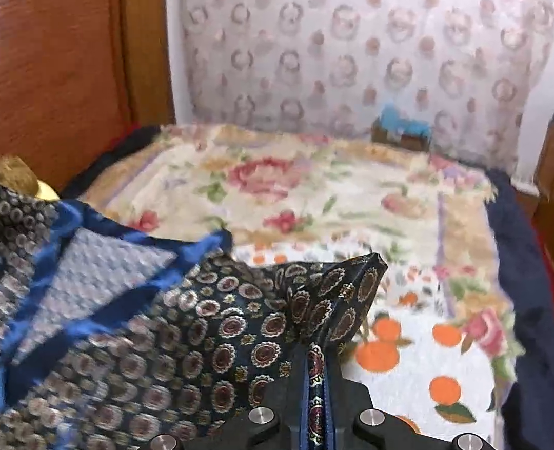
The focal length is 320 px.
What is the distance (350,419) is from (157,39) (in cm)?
226.5

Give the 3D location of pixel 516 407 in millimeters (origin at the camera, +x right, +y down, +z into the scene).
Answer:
(377, 277, 329)

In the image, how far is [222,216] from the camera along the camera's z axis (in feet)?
2.708

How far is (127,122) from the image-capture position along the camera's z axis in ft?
3.983

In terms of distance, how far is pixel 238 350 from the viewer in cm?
17.1

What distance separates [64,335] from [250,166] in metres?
0.948

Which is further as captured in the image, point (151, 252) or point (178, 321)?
point (151, 252)

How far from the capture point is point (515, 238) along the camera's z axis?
27.64 inches

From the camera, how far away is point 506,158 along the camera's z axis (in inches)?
59.21

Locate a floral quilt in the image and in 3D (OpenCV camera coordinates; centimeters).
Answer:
(321, 189), at (13.3, -10.9, 94.3)

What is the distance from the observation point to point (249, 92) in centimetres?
194.9

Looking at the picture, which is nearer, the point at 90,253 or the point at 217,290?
the point at 217,290

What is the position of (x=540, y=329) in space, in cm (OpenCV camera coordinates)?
(52.8, 19.2, 44.5)

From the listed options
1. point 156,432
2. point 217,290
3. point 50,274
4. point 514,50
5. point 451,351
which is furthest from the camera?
point 514,50

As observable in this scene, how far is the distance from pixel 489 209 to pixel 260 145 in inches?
34.26

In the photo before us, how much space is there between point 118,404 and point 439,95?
1.911m

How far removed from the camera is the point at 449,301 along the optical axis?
21.37 inches

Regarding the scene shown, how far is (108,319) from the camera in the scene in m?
0.203
